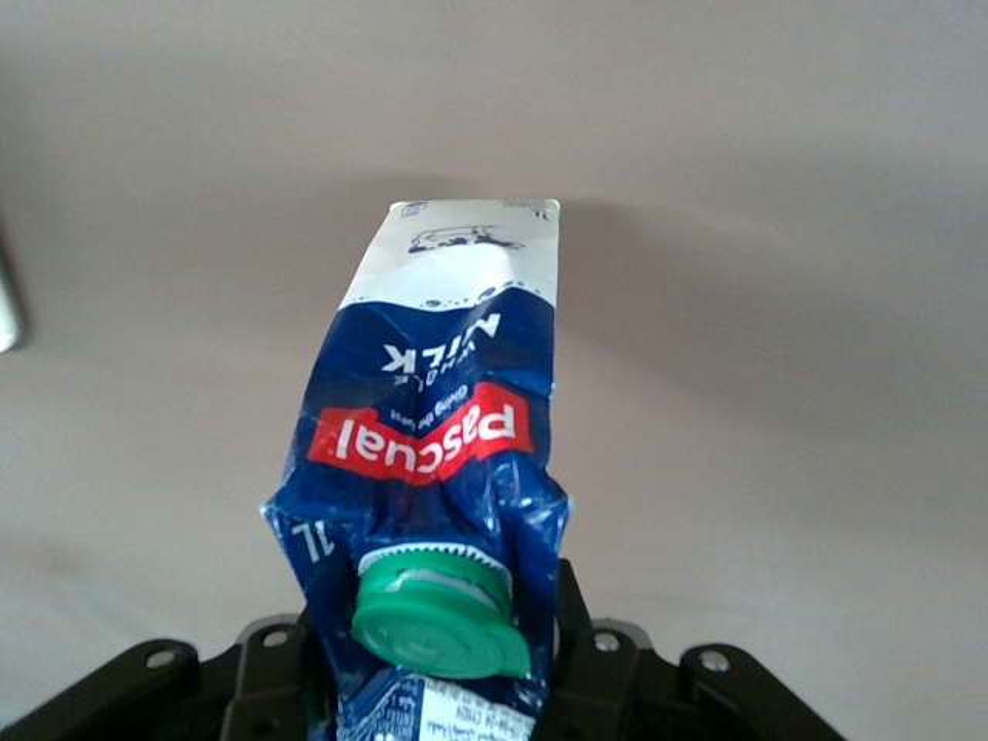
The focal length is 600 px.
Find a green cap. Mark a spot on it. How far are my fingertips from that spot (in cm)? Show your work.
Where the fingertips would meet: at (458, 590), depth ≈ 16.4 cm
Green cap: at (434, 610), depth ≈ 10.4 cm
Forward = object depth - fingertip depth = 10.4 - 16.4 = -6.0 cm
Right of the fingertips ≈ 0.0 cm
Down from the fingertips ≈ -1.8 cm
Total distance = √(forward² + right² + down²) = √((-6.0)² + 0.0² + (-1.8)²) = 6.3 cm
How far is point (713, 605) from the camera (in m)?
0.511
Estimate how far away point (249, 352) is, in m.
0.435
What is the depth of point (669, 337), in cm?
38.8
